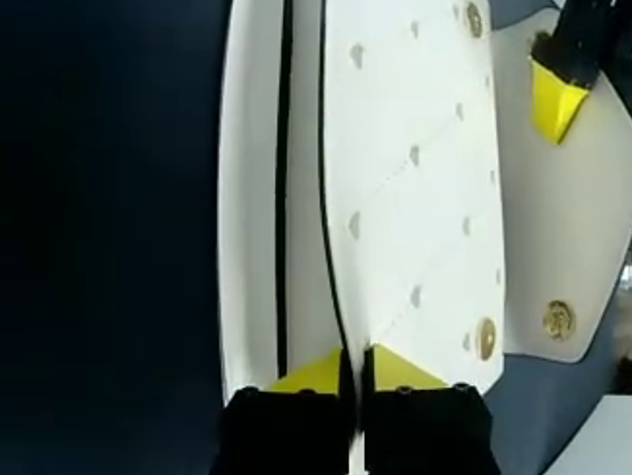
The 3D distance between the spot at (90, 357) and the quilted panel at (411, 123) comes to 0.13 metres.
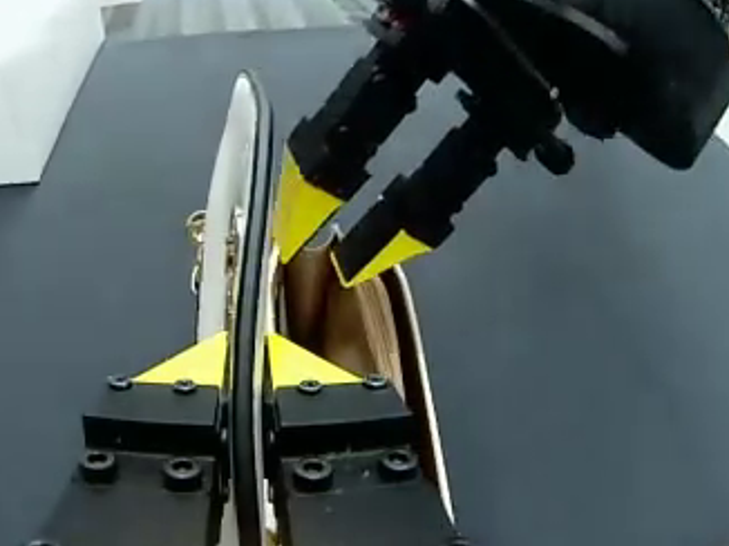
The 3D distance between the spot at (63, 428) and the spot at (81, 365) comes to 0.05 metres.
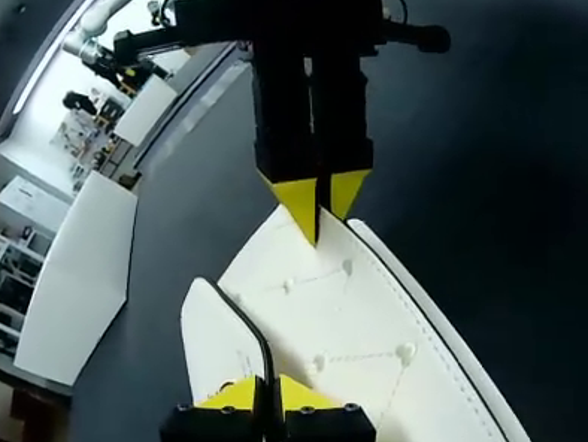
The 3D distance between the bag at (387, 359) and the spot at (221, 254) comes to 0.24 metres.
